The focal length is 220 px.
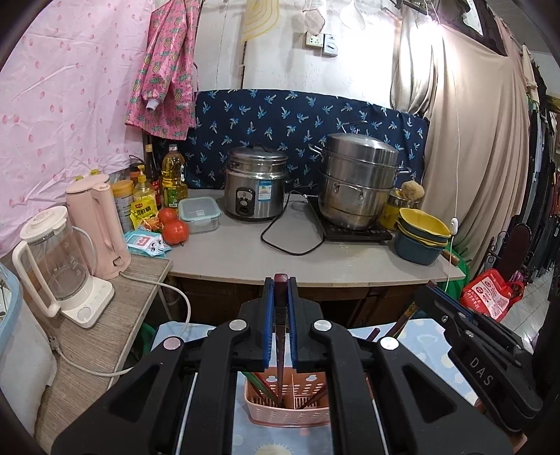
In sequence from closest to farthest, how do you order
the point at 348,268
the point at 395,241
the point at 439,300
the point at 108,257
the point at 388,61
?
the point at 439,300, the point at 108,257, the point at 348,268, the point at 395,241, the point at 388,61

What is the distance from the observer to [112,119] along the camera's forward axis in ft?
1.921

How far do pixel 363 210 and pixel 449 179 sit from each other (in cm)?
63.3

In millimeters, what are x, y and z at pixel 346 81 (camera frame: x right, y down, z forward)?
(346, -762, 903)

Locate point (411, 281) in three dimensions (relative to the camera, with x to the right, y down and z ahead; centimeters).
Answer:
(42.8, 17.8, 59.5)

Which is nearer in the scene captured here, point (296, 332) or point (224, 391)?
point (224, 391)

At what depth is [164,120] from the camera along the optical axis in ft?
2.597

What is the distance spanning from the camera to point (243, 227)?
786 millimetres

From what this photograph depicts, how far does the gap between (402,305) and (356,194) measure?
1.940ft

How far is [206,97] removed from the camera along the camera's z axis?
828 mm

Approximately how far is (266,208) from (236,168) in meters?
0.186

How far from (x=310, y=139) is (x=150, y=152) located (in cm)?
71.7

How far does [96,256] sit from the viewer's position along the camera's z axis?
0.375 metres

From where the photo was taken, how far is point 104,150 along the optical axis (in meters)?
0.601

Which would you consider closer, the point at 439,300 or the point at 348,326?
the point at 439,300

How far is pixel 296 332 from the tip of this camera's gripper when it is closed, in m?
0.055

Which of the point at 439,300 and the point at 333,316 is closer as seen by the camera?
the point at 439,300

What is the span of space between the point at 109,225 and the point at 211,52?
99.3cm

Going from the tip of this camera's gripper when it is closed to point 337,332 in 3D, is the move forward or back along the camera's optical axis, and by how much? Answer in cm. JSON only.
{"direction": "back", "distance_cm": 5.8}

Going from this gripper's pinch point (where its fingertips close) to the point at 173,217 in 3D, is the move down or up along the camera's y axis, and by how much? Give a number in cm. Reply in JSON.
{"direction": "up", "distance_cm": 6.7}

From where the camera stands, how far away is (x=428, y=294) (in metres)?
0.135

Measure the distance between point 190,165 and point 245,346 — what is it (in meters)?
1.120

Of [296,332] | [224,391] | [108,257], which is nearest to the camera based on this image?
[224,391]

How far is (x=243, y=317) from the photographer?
0.294 feet

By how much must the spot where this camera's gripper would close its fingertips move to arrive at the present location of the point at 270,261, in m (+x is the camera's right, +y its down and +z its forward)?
(-0.029, 0.067, 0.495)

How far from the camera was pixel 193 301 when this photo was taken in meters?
0.727

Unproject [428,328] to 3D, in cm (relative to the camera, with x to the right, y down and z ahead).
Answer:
(41.1, 28.0, 44.3)
